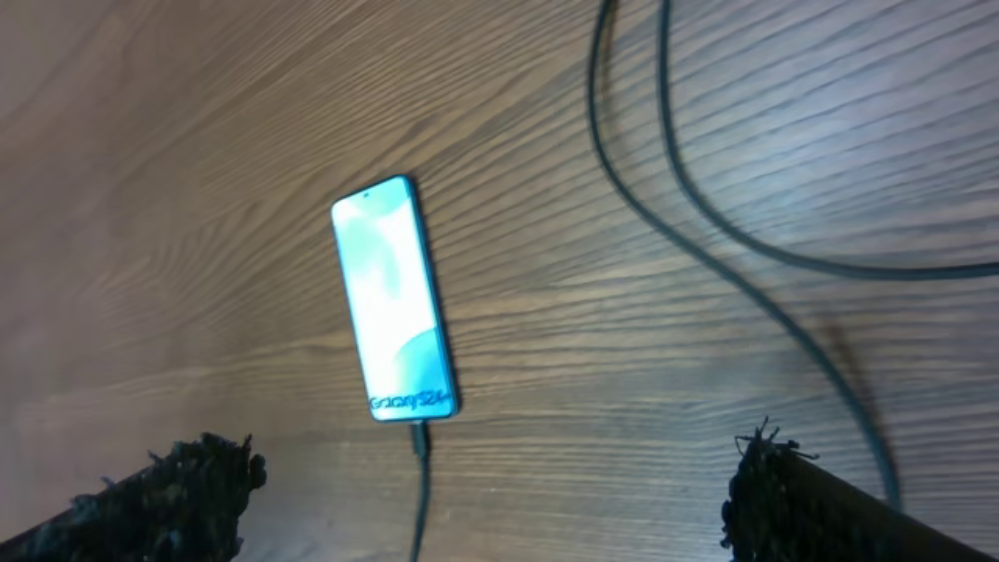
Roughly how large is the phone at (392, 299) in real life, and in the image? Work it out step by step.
Real size ≈ 15.6 cm
Opposite edges: (369, 186), (417, 419)
Size in the image = √((417 - 369)² + (419 - 186)²) = 238 px
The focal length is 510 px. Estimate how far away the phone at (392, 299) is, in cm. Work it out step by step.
Distance = focal length · real size / size in the image = 510 · 15.6 / 238 = 33.4 cm
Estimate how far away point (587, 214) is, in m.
0.271
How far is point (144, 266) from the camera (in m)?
0.517
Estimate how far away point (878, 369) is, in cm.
21.1
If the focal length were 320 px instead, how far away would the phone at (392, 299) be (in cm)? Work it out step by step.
Distance = focal length · real size / size in the image = 320 · 15.6 / 238 = 21.0 cm
